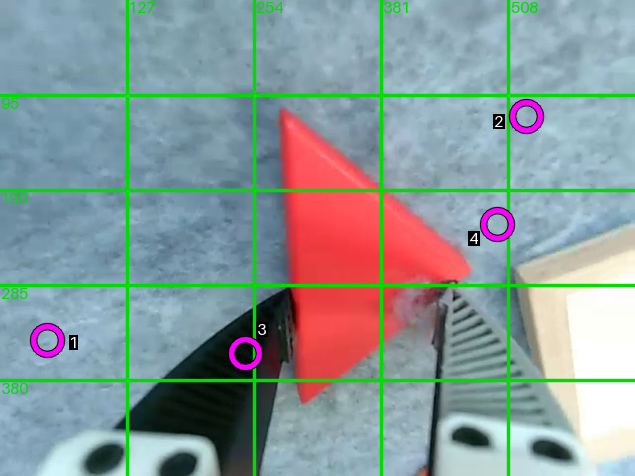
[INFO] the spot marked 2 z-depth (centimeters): 9
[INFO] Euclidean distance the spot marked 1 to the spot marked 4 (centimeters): 11
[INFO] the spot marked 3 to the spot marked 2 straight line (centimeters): 8
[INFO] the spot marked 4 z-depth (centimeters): 11
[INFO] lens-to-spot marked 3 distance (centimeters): 10
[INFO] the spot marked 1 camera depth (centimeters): 11
